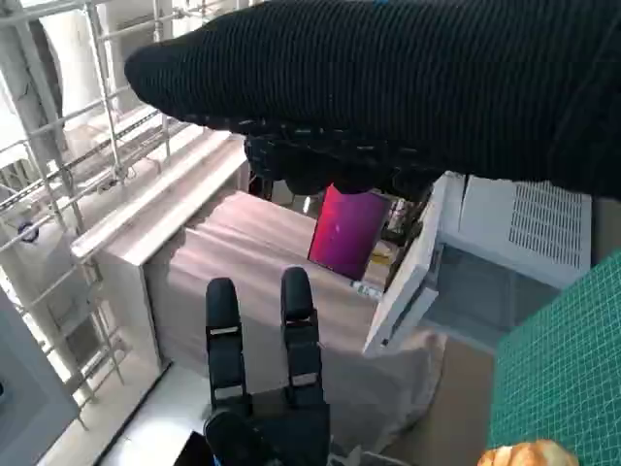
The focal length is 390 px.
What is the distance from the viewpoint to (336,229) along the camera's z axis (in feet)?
6.995

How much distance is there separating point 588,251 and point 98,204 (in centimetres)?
324.6

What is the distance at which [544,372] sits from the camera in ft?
1.504

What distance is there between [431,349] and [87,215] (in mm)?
2910

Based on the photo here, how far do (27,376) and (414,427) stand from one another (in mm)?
2922

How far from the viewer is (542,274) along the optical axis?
162.0cm

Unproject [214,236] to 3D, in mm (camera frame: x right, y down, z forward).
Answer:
(-850, 42, 3515)

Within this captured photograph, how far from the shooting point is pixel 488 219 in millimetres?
1769

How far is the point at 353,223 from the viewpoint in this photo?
81.27 inches

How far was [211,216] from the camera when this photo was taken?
377.8 cm

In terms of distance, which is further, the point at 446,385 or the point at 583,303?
the point at 446,385

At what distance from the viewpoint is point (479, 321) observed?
216.0cm

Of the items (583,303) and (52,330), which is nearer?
(583,303)

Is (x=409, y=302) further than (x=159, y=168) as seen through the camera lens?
No

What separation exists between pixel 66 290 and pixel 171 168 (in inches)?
54.35

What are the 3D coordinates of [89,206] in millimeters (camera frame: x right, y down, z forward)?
(-1709, -198, 3023)

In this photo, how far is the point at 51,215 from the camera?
264.7 centimetres
